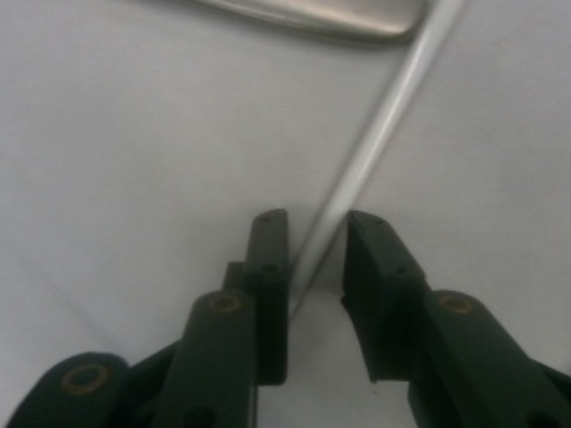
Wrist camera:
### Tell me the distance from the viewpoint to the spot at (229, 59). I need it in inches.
4.2 in

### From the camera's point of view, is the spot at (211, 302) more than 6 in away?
no

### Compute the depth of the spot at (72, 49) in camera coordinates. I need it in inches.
4.2 in

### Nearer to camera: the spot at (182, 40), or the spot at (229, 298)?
the spot at (229, 298)

